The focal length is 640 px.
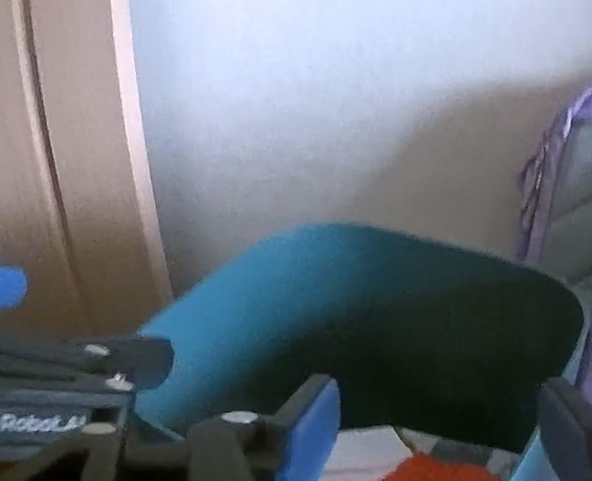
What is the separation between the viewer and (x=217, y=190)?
0.818 meters

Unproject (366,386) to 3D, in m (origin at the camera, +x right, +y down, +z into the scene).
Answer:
(0.054, 0.116, 0.500)

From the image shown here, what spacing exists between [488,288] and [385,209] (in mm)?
317

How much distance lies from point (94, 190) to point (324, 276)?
0.409 meters

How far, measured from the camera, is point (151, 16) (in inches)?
29.53

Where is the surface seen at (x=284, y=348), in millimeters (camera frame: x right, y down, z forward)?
(-10, 80, 472)

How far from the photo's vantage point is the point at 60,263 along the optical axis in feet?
2.737

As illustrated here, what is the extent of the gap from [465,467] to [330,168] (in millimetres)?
412

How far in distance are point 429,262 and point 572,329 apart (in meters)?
0.117

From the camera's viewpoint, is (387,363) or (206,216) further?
(206,216)

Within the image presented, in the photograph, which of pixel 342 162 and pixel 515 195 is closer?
pixel 515 195

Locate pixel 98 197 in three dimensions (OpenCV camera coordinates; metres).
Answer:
(-0.244, -0.051, 0.760)

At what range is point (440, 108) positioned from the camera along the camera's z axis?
2.054ft

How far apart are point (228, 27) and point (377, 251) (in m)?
0.387

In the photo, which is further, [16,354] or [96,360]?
[96,360]

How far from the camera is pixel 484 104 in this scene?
601 millimetres

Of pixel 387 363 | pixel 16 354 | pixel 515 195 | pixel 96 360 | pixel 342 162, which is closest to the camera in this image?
pixel 16 354

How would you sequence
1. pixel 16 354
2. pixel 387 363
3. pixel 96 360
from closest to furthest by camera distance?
pixel 16 354 < pixel 96 360 < pixel 387 363

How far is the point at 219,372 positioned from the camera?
424mm

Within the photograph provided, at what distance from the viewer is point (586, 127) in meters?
0.489

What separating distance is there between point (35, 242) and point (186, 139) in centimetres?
25.4

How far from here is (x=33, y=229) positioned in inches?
32.31

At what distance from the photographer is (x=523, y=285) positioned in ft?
1.255
